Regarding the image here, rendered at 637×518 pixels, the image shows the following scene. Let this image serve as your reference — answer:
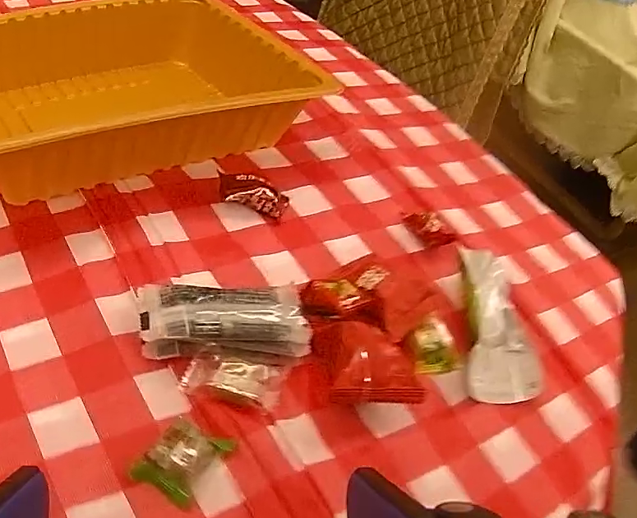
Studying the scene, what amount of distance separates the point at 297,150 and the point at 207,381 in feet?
0.81

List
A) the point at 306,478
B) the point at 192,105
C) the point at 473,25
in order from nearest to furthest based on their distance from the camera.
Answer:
the point at 306,478, the point at 192,105, the point at 473,25

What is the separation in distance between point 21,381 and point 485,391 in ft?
0.83

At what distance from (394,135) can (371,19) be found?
689mm

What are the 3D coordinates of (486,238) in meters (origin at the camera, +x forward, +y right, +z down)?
(0.465, 0.132, -0.018)

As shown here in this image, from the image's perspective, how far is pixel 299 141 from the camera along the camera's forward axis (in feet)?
1.64

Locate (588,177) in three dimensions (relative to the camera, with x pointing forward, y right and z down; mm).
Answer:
(2126, 1015, -320)

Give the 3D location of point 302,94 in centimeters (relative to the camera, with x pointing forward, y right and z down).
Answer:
(42.5, -0.9, -11.7)

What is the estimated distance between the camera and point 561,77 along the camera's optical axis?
6.481ft

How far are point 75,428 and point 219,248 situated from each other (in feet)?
0.50

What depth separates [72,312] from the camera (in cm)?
31.3

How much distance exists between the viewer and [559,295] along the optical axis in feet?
1.44

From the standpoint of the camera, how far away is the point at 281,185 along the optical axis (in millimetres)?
448

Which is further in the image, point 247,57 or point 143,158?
point 247,57

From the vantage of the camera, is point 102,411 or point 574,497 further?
point 574,497

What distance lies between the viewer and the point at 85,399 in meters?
0.28

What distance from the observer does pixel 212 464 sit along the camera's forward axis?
0.882 feet

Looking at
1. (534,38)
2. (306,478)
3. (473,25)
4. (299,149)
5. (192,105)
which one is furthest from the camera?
(534,38)

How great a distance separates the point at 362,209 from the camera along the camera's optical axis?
45.0cm

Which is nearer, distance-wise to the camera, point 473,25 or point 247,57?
point 247,57

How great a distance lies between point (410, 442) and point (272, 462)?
77mm

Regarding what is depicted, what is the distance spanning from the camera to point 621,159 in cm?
187.4

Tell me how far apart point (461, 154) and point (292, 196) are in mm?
201
